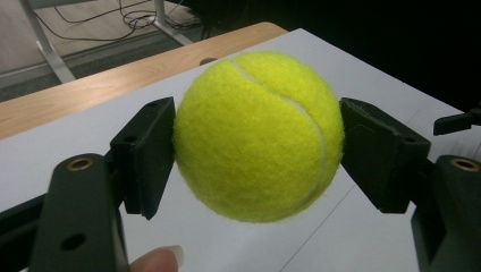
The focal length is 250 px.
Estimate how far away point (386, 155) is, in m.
0.080
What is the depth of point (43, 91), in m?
0.366
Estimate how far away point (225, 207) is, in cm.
9.3
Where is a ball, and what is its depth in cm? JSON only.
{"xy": [258, 136], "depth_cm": 8.1}
